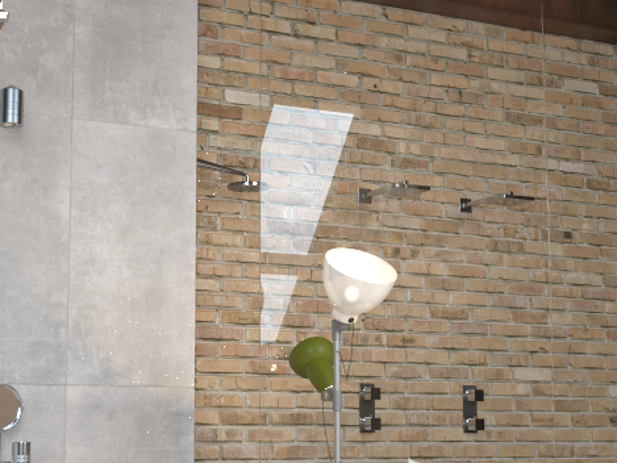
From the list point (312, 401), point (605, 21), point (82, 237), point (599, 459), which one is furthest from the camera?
point (605, 21)

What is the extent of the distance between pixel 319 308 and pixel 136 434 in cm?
96

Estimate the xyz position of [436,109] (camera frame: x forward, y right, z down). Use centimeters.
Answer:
(503, 53, -51)

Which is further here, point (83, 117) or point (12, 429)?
point (83, 117)

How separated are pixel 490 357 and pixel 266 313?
1.06 meters

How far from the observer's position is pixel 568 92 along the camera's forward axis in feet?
17.7

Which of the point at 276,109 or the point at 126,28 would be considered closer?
the point at 276,109

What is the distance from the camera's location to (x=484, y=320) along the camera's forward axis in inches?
197

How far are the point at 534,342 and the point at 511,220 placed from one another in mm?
535

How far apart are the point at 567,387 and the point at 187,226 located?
1.79 m

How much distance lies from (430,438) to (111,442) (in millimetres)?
1316

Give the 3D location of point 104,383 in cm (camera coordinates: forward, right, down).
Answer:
(481, -85, 63)

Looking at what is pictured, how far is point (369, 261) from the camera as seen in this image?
13.9 ft

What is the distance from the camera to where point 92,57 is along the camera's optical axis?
4.99 m

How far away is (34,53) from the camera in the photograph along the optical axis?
4.86 metres

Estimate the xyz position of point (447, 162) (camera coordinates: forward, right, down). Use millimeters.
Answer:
(5024, 584, -291)

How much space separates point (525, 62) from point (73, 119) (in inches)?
79.1

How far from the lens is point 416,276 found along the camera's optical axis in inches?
192

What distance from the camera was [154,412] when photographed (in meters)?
4.90

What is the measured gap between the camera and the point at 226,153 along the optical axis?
571cm

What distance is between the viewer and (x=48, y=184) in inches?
189

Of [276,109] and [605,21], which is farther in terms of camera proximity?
[605,21]

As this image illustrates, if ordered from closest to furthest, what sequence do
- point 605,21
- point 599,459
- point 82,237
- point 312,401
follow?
point 312,401 < point 82,237 < point 599,459 < point 605,21
